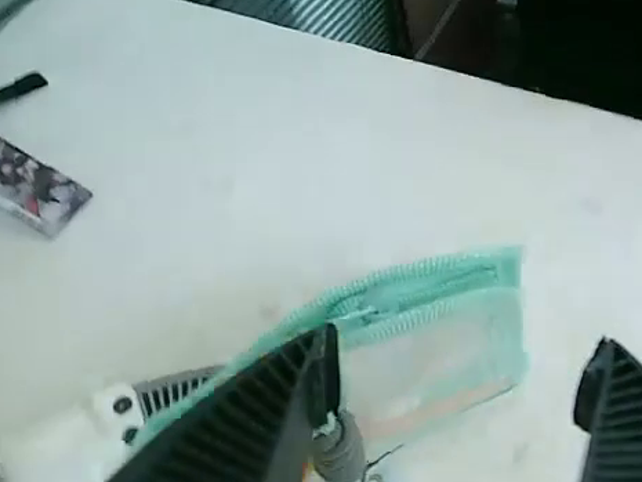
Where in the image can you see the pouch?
[431,326]

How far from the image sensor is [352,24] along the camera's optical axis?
128.3 centimetres

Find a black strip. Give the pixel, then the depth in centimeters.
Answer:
[26, 84], 64.5 centimeters

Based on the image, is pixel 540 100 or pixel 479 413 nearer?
pixel 479 413

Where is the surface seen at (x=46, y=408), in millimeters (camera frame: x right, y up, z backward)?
(-179, -110, -431)

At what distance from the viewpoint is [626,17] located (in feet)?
2.152

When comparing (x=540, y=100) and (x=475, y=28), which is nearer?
(x=540, y=100)

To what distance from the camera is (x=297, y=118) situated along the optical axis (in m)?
0.570

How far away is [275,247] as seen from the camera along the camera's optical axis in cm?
48.3

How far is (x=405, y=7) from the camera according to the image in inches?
55.07

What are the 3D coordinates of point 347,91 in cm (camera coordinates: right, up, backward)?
(2.5, 14.0, -58.3)

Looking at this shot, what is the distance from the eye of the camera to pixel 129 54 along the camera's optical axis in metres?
0.666

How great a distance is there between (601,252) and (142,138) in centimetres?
40.3

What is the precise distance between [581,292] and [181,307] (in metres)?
0.285

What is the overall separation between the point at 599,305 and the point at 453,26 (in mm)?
1274

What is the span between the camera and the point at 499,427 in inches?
14.63

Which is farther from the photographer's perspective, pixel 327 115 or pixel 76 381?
pixel 327 115

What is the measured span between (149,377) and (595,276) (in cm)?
31.3

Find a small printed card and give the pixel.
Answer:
(17, 180)

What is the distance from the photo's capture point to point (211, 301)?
1.515 ft
